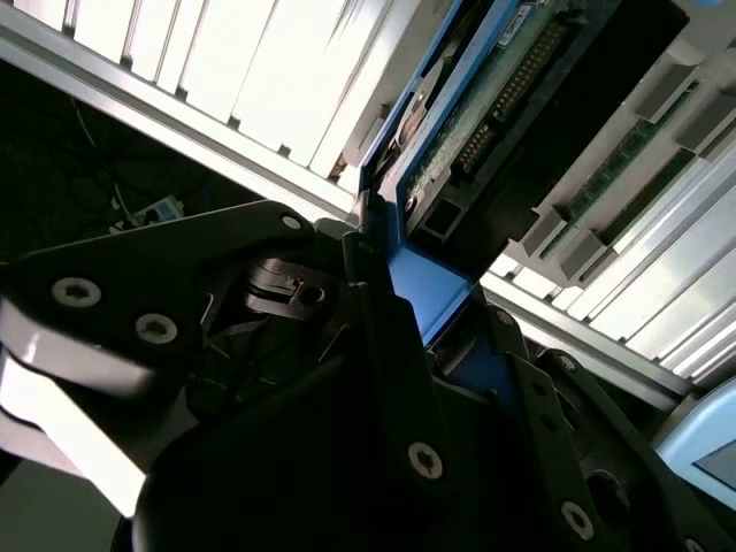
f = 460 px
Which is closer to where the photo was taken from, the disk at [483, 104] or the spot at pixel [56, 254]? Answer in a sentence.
Between the disk at [483, 104] and the spot at pixel [56, 254], the one more in the foreground is the spot at pixel [56, 254].
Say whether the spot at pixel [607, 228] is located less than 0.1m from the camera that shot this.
No
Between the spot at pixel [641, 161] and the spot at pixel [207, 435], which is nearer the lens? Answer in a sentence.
Comparing the spot at pixel [207, 435] with the spot at pixel [641, 161], the nearer to the camera is the spot at pixel [207, 435].
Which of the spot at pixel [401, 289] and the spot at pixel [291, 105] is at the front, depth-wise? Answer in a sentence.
Looking at the spot at pixel [401, 289] and the spot at pixel [291, 105], what sits nearer the lens is the spot at pixel [401, 289].
